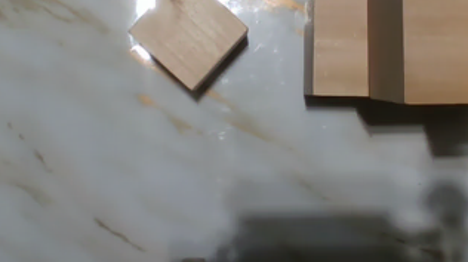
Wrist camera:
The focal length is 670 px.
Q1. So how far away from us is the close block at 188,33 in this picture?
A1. 37.9 centimetres

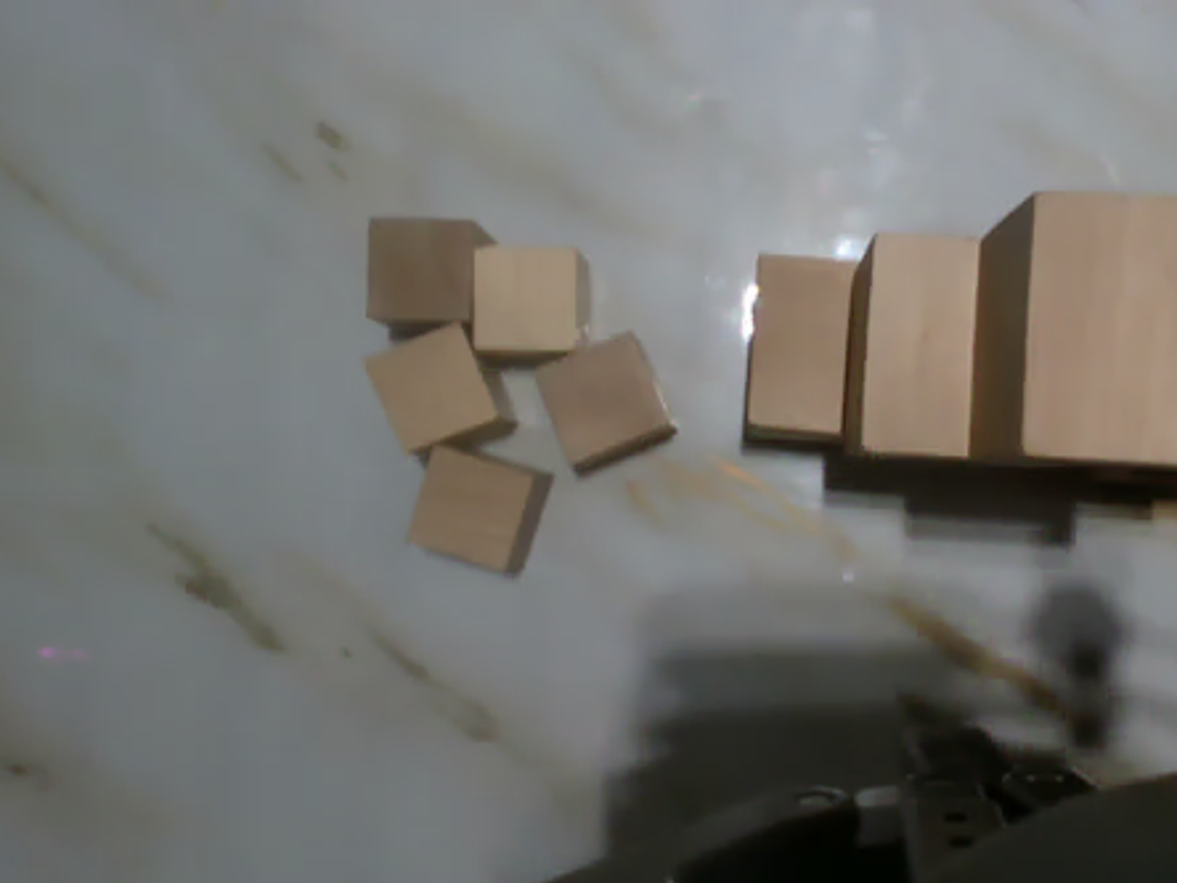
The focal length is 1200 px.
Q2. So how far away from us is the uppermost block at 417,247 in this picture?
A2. 33.6 centimetres

